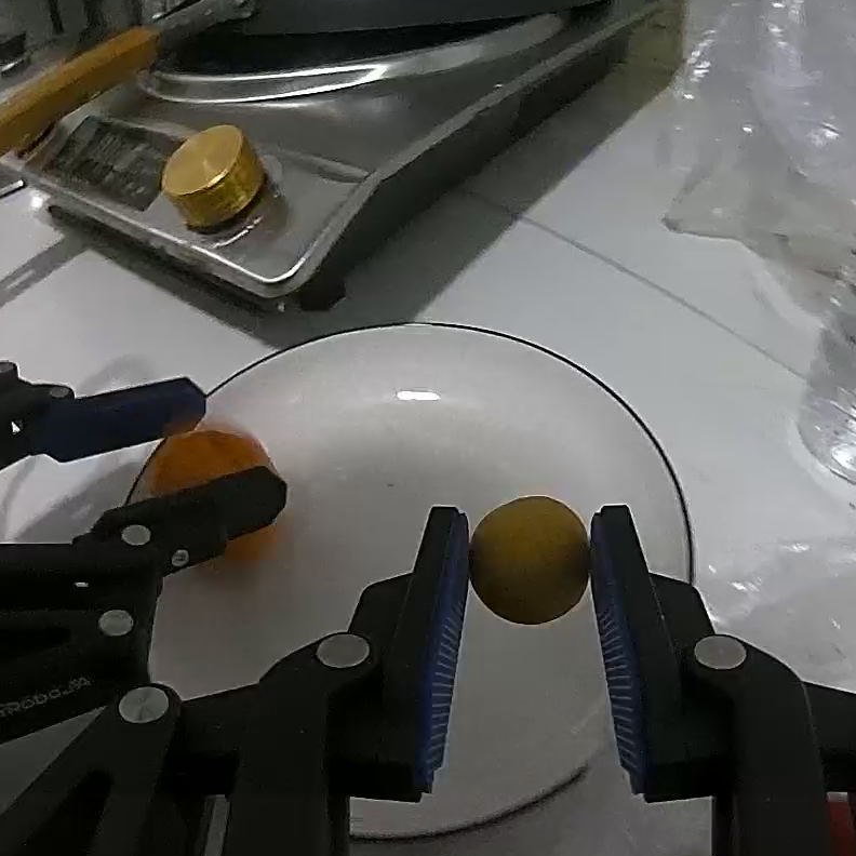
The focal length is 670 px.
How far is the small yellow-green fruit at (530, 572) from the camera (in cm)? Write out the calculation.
Physical span ≈ 2.4 cm
Opposite edges: (530, 496), (530, 625)
Apparent span = 625 − 496 = 129 px
Depth = focal length × physical span / apparent span = 670 × 2.4 / 129 = 12.5 cm
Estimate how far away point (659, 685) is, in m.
0.074
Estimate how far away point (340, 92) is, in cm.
29.3
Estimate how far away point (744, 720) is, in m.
0.065
